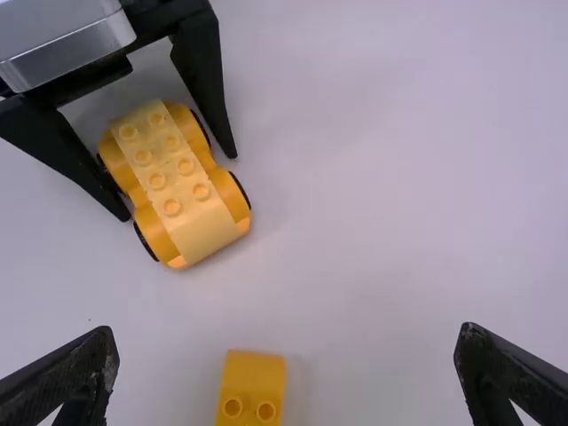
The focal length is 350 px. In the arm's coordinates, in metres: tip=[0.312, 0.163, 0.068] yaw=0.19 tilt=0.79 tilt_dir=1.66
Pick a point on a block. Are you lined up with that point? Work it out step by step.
Block: pixel (251, 383)
Spot straight below the gripper: (270, 341)
Gap right in the image ≈ -0.010 m
Gap up in the image ≈ -0.019 m
Image right, in the arm's axes = (cos(yaw), sin(yaw)) = (cos(0.19), sin(0.19)) = (0.982, 0.189)
Image up, in the arm's axes = (-sin(yaw), cos(yaw)) = (-0.189, 0.982)
Move = gap right × image right + gap up × image up = -0.010 × (0.982, 0.189) + (-0.019) × (-0.189, 0.982) = (-0.006, -0.021) m
Goal = tip + move = (0.312, 0.163) + (-0.006, -0.021) = (0.306, 0.142) m
Length of the move = √((-0.006)² + (-0.021)²) = 0.022 m
Lined up (within 0.02 m)? 0.022 ≥ 0.02, so no
